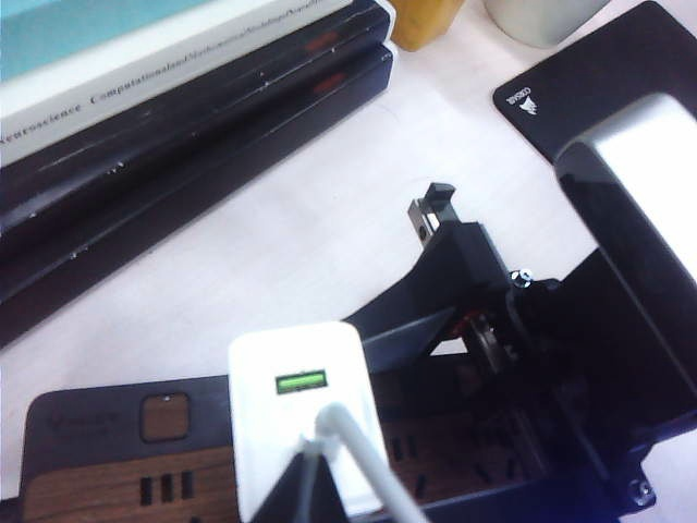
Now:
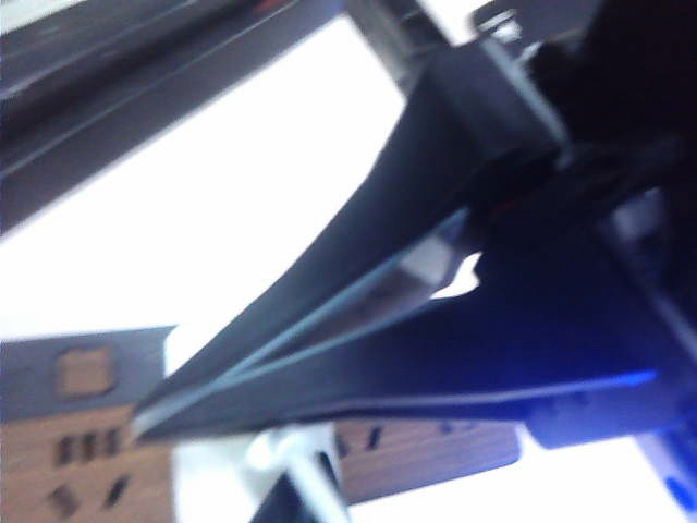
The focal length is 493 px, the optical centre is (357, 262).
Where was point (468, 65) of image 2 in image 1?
moved
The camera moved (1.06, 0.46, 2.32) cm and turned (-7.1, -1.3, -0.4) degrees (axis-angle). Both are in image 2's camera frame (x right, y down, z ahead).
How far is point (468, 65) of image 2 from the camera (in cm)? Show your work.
Match in image 1: it moved, so can't triangulate
Depth ≈ 8.9 cm
